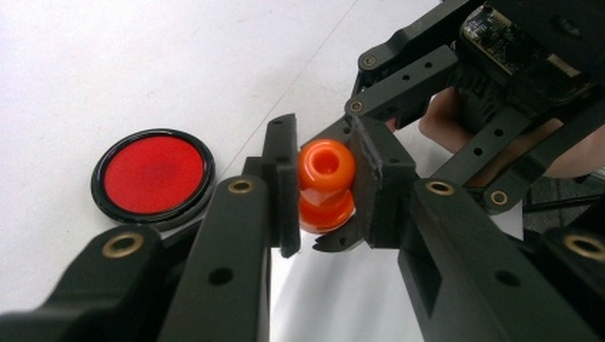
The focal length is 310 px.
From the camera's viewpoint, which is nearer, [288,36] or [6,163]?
[6,163]

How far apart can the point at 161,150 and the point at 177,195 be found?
1.40 inches

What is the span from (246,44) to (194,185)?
165mm

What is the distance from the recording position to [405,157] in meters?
0.083

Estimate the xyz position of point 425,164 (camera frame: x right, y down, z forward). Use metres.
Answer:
(0.093, -0.005, 0.234)

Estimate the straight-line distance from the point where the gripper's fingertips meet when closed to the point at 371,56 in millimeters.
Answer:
60

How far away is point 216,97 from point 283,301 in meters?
0.161

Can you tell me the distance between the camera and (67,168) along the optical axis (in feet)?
0.622

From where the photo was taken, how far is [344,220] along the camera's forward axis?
11.0cm

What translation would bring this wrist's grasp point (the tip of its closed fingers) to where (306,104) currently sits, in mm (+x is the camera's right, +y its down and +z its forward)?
(-2, -50, 145)

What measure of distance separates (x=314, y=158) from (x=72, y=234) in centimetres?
15.0

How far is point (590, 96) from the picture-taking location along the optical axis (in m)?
0.105

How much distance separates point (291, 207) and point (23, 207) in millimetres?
178

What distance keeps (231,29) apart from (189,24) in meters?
0.040

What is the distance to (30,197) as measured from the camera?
176mm

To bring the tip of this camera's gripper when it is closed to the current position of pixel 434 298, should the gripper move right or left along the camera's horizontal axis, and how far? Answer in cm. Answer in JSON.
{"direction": "right", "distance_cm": 2.5}

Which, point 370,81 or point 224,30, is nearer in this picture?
point 370,81

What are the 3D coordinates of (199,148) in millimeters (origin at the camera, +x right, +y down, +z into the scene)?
(-66, -14, 196)

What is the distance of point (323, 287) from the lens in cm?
17.1

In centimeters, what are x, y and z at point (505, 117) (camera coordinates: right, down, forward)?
(7.4, -2.0, 11.2)

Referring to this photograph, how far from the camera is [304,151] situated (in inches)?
4.09

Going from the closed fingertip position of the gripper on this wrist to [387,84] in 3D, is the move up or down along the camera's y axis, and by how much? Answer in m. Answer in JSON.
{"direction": "up", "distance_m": 0.032}

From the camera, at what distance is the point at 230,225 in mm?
63

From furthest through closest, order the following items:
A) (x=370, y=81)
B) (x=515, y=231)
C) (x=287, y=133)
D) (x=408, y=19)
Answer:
(x=408, y=19) > (x=515, y=231) > (x=370, y=81) > (x=287, y=133)

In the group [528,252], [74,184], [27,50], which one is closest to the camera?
[528,252]

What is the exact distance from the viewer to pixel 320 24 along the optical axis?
32.6 cm
